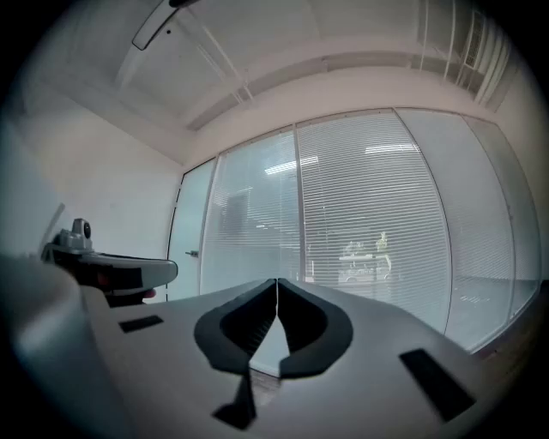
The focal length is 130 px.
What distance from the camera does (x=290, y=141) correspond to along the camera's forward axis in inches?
50.77

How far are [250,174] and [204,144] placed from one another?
1.697m

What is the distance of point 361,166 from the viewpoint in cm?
92.5

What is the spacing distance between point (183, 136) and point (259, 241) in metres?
3.229

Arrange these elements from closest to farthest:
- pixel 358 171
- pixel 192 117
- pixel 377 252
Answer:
pixel 377 252, pixel 358 171, pixel 192 117

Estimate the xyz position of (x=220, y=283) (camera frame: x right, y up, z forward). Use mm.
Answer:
(-559, -685, 1198)

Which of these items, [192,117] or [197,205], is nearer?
[197,205]

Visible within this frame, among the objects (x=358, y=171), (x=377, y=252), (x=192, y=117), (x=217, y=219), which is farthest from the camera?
(x=192, y=117)

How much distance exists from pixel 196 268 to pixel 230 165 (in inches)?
55.50

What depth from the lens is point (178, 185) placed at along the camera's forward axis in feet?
7.223

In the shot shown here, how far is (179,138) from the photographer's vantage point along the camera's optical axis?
233.8 centimetres

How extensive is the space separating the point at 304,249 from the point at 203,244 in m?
1.201

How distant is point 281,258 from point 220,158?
168.9 centimetres

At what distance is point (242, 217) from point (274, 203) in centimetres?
36.6

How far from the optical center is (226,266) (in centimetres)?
121.9

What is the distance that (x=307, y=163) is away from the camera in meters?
1.137

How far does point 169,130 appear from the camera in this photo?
210.7cm

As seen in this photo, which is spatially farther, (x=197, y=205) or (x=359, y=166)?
(x=197, y=205)

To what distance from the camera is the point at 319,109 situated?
127.2cm

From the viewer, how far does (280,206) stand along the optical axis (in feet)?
3.730

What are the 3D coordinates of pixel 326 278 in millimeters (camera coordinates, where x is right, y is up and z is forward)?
(368, -438, 843)

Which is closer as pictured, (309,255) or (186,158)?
(309,255)

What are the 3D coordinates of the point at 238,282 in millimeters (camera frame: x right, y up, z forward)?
(-338, -613, 1116)
